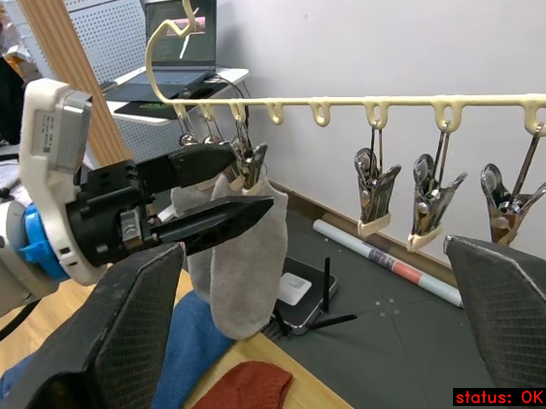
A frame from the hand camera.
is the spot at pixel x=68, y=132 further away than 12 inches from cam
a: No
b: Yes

a: No

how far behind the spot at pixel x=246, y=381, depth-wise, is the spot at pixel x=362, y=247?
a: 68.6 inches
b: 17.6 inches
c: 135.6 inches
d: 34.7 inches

d: 34.7 inches

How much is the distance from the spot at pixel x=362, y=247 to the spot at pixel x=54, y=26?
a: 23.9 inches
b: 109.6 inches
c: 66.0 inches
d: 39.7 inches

d: 39.7 inches

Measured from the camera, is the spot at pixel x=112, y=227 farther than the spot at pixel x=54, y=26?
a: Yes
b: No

b: No

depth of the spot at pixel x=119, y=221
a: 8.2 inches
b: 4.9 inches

a: 8.2 inches

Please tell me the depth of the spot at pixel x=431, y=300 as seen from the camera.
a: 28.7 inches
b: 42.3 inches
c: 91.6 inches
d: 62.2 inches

b: 42.3 inches

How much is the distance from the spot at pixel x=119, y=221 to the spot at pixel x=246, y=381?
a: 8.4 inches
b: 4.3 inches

a: 8.4 inches

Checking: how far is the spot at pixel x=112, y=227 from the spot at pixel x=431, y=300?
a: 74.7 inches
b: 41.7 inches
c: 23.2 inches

b: 41.7 inches

